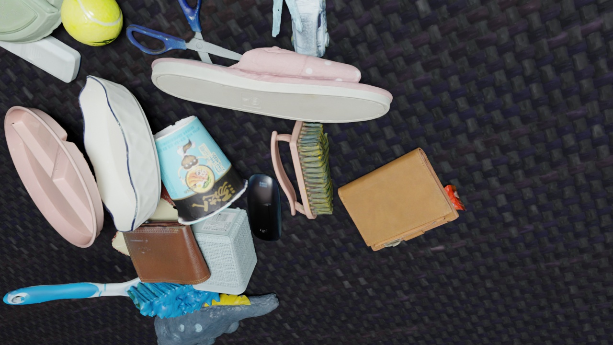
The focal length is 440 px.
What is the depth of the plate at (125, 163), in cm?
58.4
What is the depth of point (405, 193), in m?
0.578
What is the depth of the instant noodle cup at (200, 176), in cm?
60.2
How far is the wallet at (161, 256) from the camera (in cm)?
65.3
